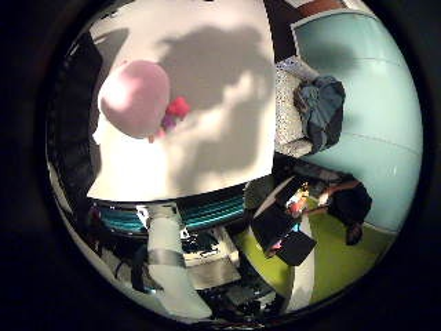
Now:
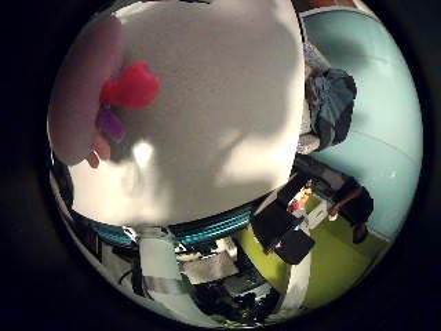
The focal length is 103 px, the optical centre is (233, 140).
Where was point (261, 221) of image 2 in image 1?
[260, 222]
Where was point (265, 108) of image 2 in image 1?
[242, 118]
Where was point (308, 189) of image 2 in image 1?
[305, 192]
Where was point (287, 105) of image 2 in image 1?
[259, 115]
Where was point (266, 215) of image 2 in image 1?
[265, 217]
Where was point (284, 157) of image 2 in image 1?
[262, 151]
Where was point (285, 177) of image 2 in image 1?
[267, 168]
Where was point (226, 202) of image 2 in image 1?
[221, 180]
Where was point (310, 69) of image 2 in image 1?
[298, 80]
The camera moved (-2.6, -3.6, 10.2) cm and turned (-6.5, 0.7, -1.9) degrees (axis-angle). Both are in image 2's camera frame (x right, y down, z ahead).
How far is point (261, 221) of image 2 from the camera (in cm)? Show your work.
Same point in image 1: (260, 222)
Lens distortion: too large to triangulate
Depth by eye ~ 69.9 cm
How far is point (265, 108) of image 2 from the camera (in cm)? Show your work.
Same point in image 1: (242, 118)
Lens distortion: small
Without the rotation = (242, 118) rotated by (6.5, -0.7, 1.9) degrees = (242, 106)
Disparity in x = 242 - 265 = -23 px
Pixels from centre = 242 - 233 = 9 px
Depth = (focal length * move right - pixels from centre * move ahead) / disparity = (103 * (-2.6) - 9 * 10.2) / (-23) = (-267.8 - 91.8) / (-23) = -359.6 / (-23) = 15.6 cm
